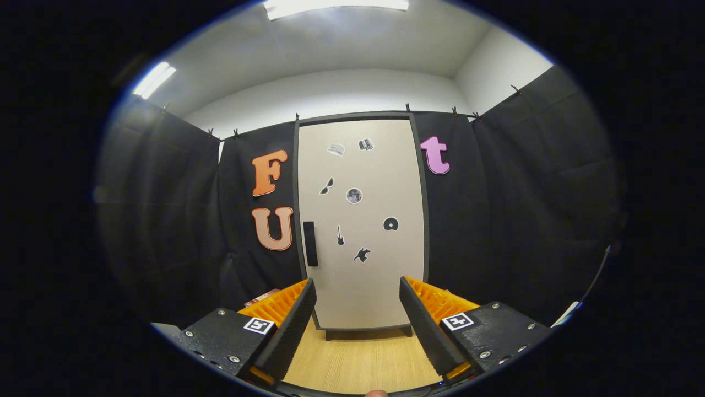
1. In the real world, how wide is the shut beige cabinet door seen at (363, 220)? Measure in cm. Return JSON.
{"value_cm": 35.7}
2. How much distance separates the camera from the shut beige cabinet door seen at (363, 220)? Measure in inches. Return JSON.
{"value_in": 19.2}
